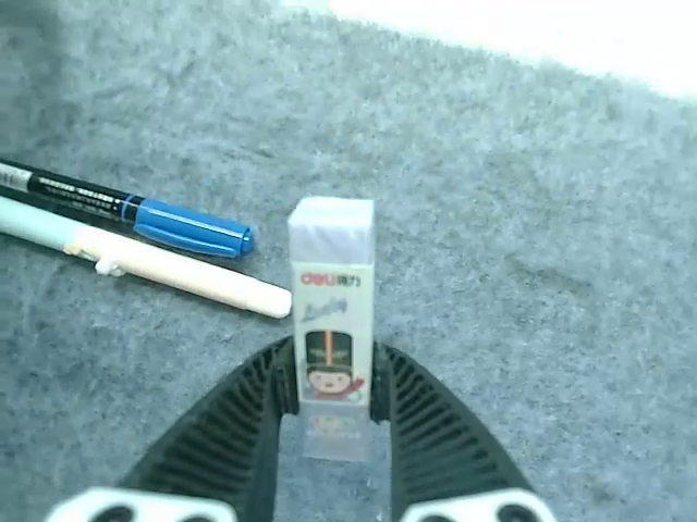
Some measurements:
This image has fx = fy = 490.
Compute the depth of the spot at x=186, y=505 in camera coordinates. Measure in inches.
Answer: roughly 2.8 inches
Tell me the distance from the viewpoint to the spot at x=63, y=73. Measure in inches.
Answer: roughly 7.3 inches
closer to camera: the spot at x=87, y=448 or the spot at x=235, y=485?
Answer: the spot at x=235, y=485
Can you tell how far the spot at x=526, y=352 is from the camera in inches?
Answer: roughly 7.4 inches
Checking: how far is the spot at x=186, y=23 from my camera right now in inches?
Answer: roughly 7.4 inches
